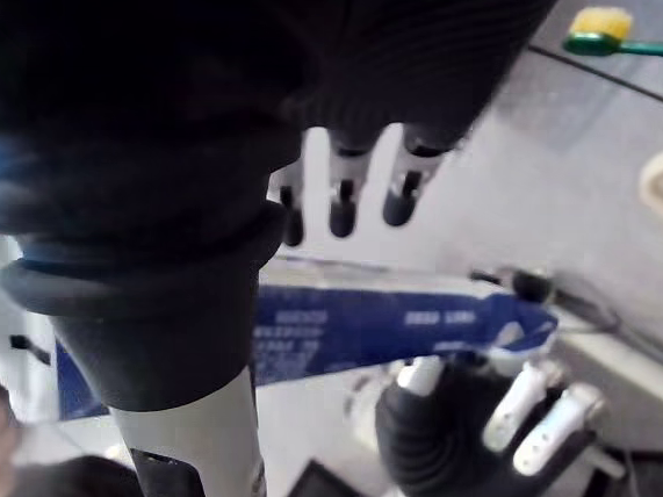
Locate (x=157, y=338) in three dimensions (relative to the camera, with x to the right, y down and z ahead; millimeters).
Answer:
(-35, 18, 68)

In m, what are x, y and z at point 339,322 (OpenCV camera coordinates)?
(0.003, 0.029, 0.136)

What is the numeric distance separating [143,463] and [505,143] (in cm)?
67.2

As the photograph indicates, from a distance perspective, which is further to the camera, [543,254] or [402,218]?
[543,254]

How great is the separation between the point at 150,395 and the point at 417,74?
0.085 m

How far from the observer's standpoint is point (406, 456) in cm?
18.1

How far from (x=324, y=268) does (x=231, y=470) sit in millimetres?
78

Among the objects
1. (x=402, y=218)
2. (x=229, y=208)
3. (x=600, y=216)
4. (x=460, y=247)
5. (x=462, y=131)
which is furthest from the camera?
(x=460, y=247)

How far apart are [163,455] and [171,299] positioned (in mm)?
58

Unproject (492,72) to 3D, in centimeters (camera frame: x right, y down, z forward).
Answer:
(3.0, -3.2, 7.0)

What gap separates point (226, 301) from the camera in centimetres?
7.2

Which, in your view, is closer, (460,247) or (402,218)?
(402,218)

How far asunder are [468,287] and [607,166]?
1.695 feet

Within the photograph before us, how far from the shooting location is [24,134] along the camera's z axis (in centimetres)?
4.3

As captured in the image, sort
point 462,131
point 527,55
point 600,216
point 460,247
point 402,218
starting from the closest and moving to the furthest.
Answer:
point 462,131 < point 402,218 < point 527,55 < point 600,216 < point 460,247

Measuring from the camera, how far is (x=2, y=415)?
61.3 centimetres

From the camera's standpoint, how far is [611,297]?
75.2cm

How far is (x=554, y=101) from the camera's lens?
1.716 ft

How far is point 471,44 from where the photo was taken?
6.1cm

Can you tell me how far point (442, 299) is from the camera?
165 millimetres

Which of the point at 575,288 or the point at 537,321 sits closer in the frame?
the point at 537,321

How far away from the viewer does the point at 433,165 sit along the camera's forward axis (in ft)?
0.418
